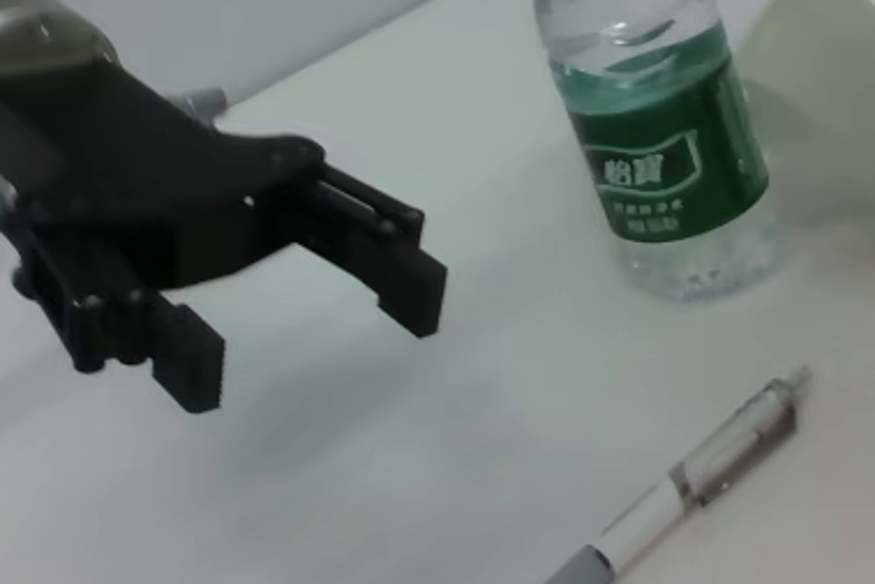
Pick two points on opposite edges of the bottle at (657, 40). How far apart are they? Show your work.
True size ~ 5.6 cm
Edges: (555, 74), (719, 20)
Apparent size = sqrt((719 - 555)**2 + (74 - 20)**2) = 173 px
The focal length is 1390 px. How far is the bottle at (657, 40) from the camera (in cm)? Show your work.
Depth = focal length * true size / apparent size = 1390 * 5.6 / 173 = 45.0 cm
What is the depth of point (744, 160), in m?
0.479
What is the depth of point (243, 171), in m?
0.364
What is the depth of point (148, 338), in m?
0.330
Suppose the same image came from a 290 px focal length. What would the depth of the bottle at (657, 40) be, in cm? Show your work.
Depth = focal length * true size / apparent size = 290 * 5.6 / 173 = 9.4 cm
